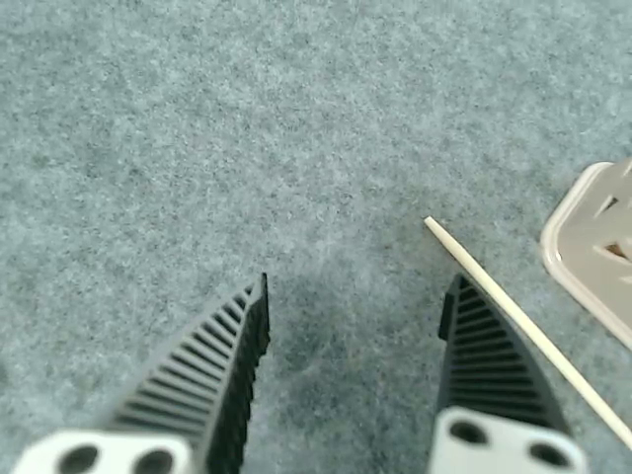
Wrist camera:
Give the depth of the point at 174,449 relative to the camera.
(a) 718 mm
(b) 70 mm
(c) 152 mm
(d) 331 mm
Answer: b
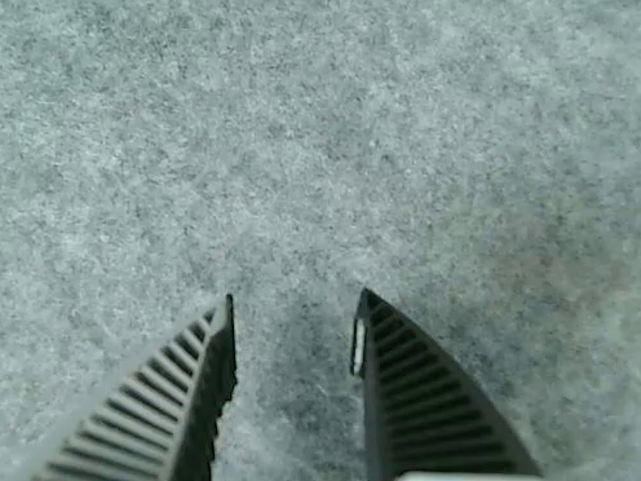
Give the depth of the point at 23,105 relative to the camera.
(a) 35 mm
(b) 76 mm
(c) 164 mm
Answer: c
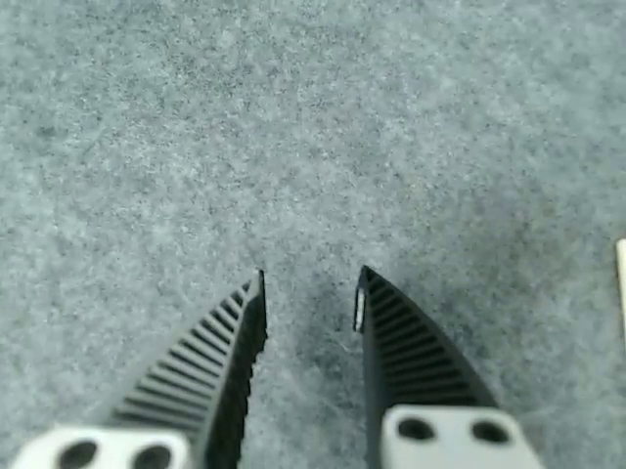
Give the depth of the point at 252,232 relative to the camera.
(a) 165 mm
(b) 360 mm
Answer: a
